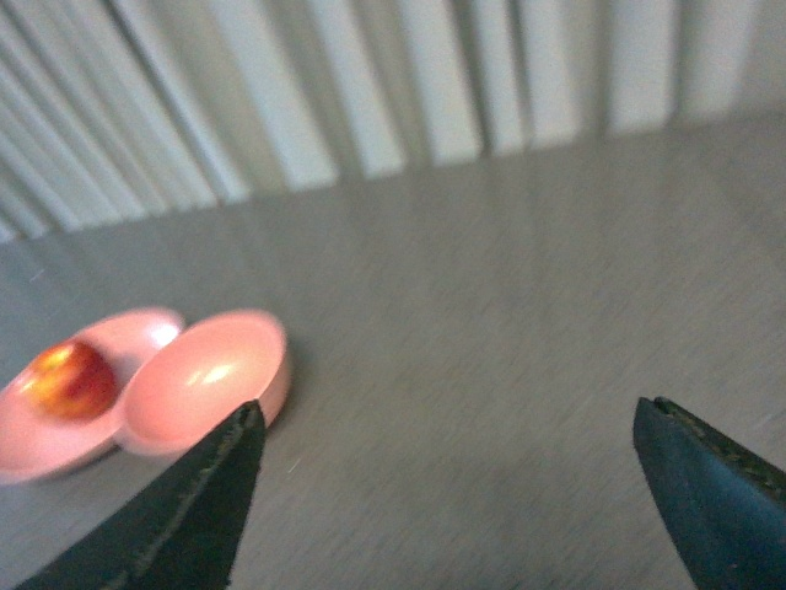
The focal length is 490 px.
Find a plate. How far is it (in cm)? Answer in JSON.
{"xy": [37, 445], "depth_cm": 44.8}
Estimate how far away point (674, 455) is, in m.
0.088
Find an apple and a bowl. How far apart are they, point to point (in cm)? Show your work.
Apple: at (73, 377), depth ~ 42.1 cm
Bowl: at (208, 380), depth ~ 43.4 cm
Gap across the image ~ 11.3 cm
Depth gap = 43.4 - 42.1 = 1.3 cm
Distance = sqrt(gap across the image**2 + depth gap**2) = sqrt(11.3**2 + 1.3**2) = 11.4 cm
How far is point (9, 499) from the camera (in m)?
0.419
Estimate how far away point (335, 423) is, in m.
0.379
